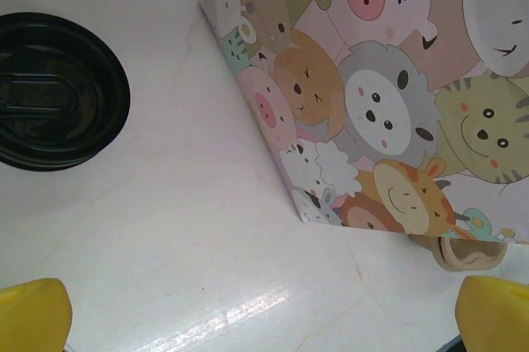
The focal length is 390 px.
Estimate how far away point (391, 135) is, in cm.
21.1
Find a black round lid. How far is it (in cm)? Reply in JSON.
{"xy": [41, 92], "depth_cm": 22.9}
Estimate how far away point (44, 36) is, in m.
0.231
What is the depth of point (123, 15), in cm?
28.7
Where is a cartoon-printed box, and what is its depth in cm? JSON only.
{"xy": [394, 46], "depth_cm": 18.4}
